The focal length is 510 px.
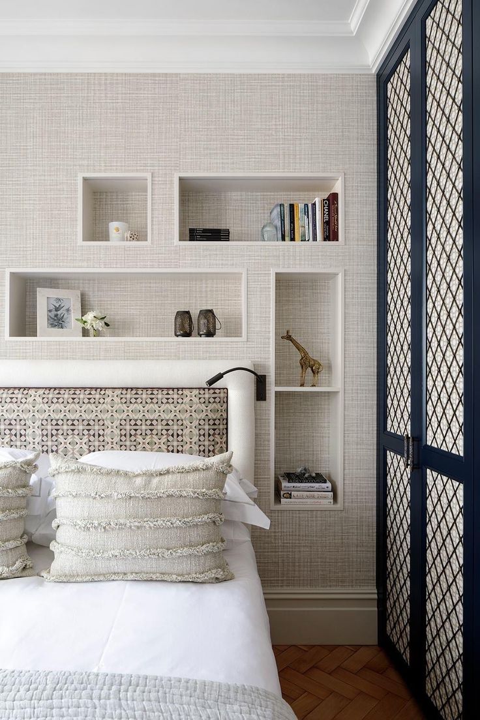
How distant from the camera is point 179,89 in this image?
2.44m

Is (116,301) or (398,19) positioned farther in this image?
(116,301)

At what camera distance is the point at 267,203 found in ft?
8.64

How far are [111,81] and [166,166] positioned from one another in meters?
0.48

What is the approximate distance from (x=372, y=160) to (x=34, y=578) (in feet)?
7.39

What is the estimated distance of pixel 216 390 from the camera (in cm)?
233

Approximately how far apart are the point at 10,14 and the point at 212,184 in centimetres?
114

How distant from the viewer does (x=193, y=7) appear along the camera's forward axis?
221 centimetres

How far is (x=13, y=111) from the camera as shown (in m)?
2.43

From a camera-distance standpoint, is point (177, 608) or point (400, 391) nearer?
point (177, 608)

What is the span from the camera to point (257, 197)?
2633 mm

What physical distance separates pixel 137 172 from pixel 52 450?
1.35m

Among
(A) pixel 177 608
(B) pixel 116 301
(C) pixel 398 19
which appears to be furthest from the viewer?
(B) pixel 116 301

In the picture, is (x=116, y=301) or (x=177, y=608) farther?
(x=116, y=301)

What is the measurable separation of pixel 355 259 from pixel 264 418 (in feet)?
2.86

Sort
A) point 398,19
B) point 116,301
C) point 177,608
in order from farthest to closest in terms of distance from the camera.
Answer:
point 116,301 > point 398,19 > point 177,608

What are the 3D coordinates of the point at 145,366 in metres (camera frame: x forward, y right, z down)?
(2.33, -0.43, 0.03)

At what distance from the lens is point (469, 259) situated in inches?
60.6

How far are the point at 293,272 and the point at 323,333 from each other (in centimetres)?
40

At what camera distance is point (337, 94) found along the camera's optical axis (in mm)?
2447

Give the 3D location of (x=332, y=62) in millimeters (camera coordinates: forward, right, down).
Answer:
(2424, 437, -1411)

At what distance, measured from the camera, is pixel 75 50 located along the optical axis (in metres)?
2.40

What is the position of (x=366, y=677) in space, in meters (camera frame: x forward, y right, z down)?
(2.16, 0.53, 1.34)
